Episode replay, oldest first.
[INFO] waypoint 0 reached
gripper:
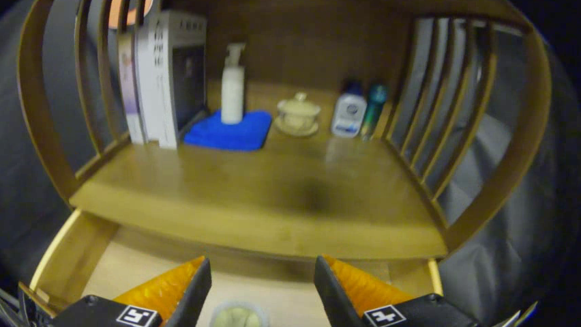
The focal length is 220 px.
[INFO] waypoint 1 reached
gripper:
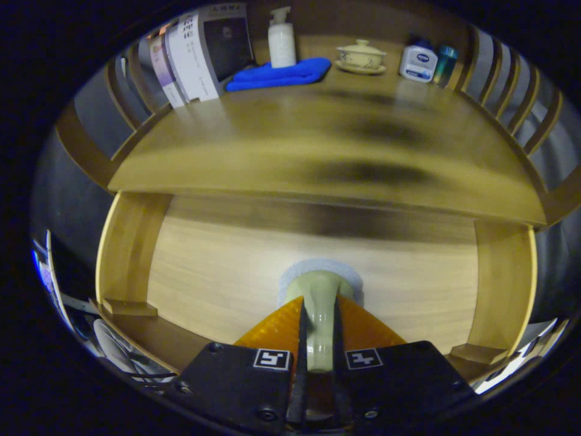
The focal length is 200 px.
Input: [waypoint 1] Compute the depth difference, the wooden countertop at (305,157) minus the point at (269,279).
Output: I'd say -62 mm.
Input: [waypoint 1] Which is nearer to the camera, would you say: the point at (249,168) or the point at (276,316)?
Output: The point at (276,316).
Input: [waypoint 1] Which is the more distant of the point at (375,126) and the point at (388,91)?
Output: The point at (388,91) is further.
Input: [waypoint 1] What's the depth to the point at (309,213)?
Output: The depth is 223 mm.
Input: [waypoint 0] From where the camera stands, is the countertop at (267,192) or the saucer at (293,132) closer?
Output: Looks like the countertop.
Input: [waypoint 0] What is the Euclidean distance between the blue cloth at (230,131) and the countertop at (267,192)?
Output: Close to 162 mm.
